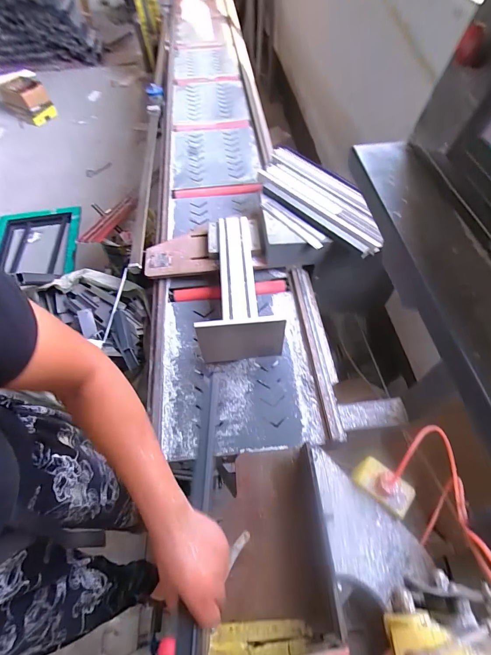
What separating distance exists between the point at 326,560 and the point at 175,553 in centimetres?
29.3

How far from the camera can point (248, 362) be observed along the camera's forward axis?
0.785m

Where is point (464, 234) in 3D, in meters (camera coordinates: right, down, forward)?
(0.209, -0.089, 0.320)

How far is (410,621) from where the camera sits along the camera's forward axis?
29.4cm

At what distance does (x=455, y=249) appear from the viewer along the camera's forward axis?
30.4cm

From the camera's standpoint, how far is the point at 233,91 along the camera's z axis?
5.240 feet

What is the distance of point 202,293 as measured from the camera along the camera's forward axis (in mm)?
906

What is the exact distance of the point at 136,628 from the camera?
105.2 cm

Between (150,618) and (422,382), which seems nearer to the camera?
(422,382)

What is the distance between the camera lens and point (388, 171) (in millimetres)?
371

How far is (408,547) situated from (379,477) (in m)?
0.117

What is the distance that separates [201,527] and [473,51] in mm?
568

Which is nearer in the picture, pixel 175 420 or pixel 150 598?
pixel 175 420

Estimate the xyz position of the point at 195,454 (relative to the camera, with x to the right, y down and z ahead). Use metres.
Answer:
(-0.101, 0.258, 0.681)

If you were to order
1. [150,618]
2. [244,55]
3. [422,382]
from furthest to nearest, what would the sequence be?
[244,55]
[150,618]
[422,382]

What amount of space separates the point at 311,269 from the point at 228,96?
3.900ft

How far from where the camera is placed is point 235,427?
2.319 ft

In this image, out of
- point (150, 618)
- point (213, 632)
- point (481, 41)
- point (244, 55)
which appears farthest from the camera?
point (244, 55)

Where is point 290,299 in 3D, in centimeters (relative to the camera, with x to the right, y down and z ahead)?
(11.9, -7.4, 88.7)

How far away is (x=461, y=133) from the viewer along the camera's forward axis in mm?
321

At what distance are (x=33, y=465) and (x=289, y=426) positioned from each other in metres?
0.454

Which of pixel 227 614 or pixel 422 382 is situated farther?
pixel 422 382

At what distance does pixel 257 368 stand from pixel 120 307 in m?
0.461
